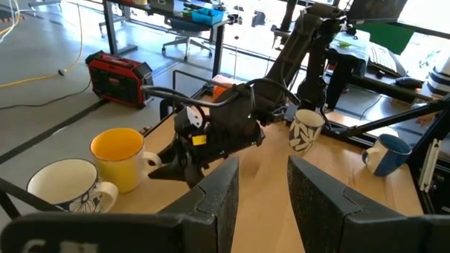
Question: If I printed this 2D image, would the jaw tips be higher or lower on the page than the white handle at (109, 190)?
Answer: higher

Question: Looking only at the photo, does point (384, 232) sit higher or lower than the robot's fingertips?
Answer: lower

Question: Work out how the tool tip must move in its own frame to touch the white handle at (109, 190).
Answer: 0.202m to the left, 0.158m down and 0.198m forward

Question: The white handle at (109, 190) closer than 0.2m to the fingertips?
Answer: no

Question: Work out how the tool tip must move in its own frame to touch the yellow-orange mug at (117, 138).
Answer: 0.239m to the left, 0.124m down and 0.312m forward

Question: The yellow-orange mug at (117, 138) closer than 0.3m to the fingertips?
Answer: no

